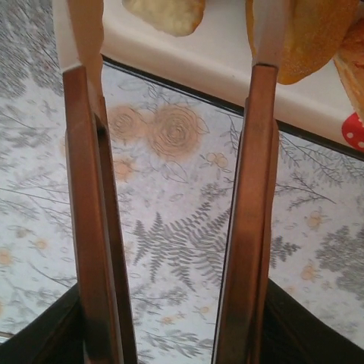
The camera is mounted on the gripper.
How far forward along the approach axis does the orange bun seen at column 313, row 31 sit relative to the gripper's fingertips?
0.132 m along the approach axis.
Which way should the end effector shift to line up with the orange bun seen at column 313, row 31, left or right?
Right, I think.
